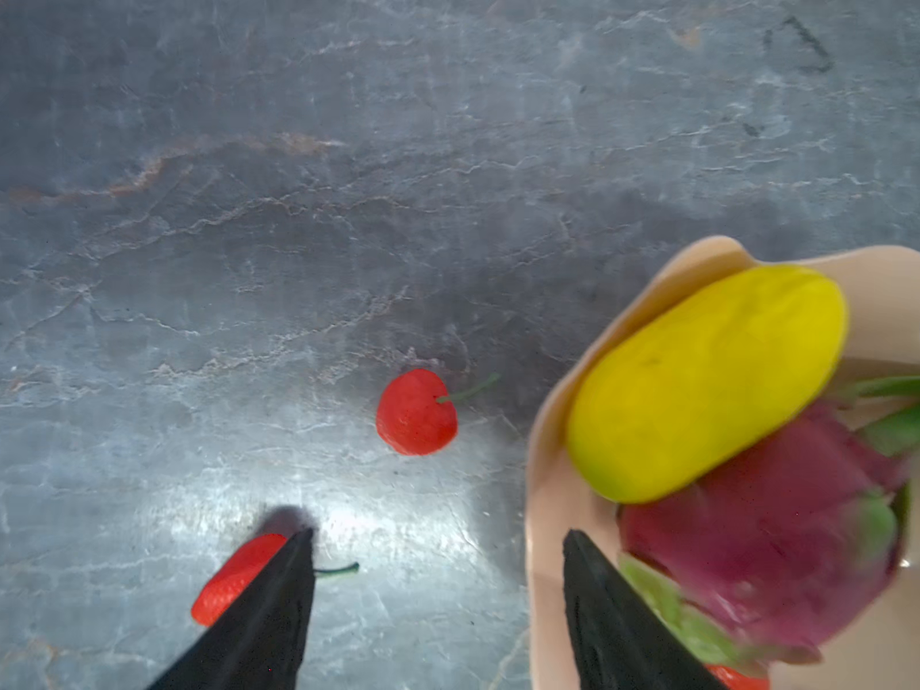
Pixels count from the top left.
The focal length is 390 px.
> How far are the fingers' ends from the dragon fruit at (x=760, y=556), in cm? Digits only.
12.1
> State the gripper-frame displacement from the fingertips to the fruit bowl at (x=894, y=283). [cm] Digits only. Count right and down and forward as positive.
+20.1, -3.0, +9.5
> How much reach is still needed along the approach axis to get level with the red berry at (x=415, y=422), in cm? Digits only.
7.9
> The gripper tips — how far from the yellow ridged fruit at (x=714, y=375), in cm? Digits only.
10.4
